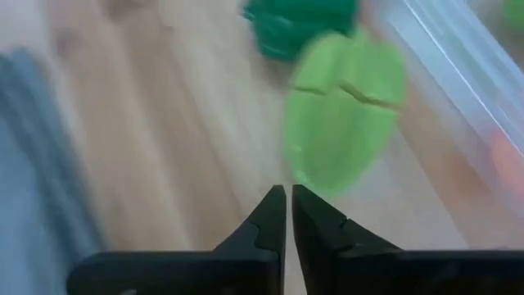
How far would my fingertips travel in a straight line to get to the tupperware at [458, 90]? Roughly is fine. About 12 cm.
